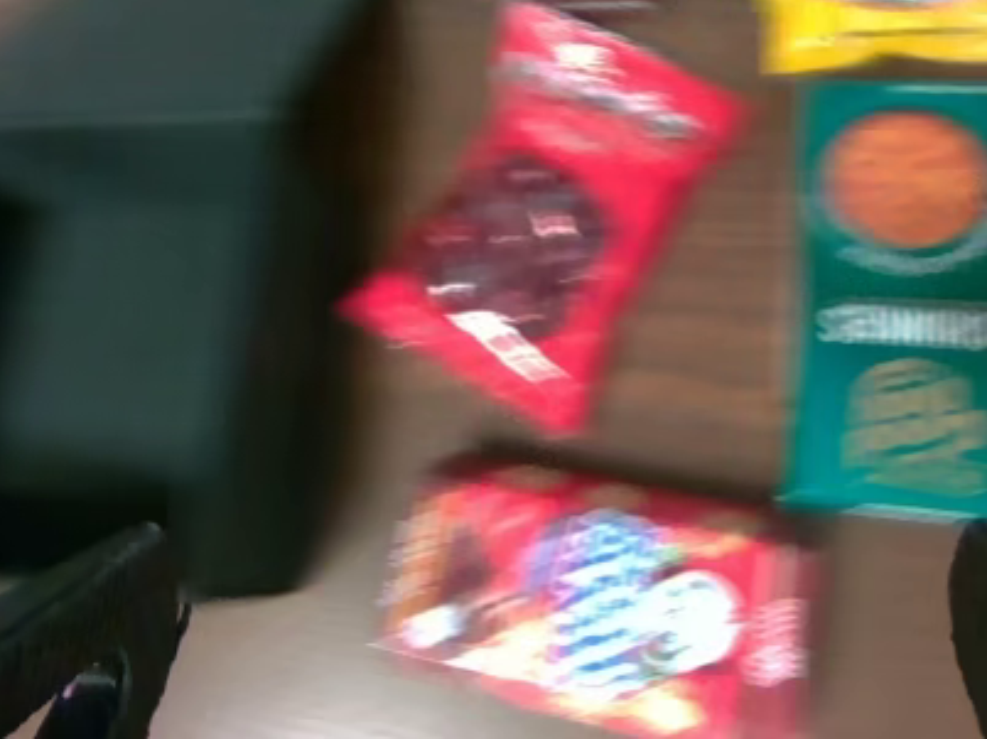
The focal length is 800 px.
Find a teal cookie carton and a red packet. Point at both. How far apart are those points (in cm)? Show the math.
Teal cookie carton: at (917, 445), depth ≈ 26.1 cm
Red packet: at (502, 288), depth ≈ 32.1 cm
Gap across the image ≈ 15.0 cm
Depth gap = 32.1 − 26.1 = 6.0 cm
Straight-line distance = √(gap across the image² + depth gap²) = √(15.0² + 6.0²) = 16.2 cm
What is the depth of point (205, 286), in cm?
38.2
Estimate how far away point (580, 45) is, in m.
0.360
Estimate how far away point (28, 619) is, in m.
0.070
